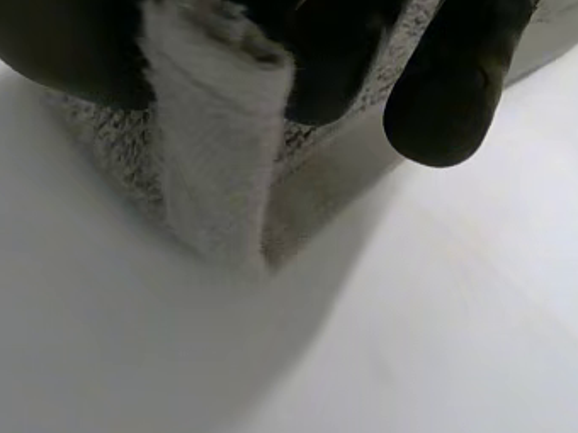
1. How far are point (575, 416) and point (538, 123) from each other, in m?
Around 0.116 m.
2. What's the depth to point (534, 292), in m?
Around 0.193 m.
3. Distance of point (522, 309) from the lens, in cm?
Around 18.6 cm.
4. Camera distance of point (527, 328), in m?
Around 0.182 m.
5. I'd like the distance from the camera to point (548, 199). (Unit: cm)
Around 22.5 cm.
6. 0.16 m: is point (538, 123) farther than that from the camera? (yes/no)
Yes.
